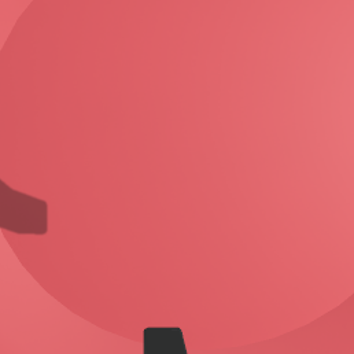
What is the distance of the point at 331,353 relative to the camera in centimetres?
20.5

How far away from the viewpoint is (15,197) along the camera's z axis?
7.34 inches

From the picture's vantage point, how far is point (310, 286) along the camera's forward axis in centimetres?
20.1

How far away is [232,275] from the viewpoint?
0.199 m
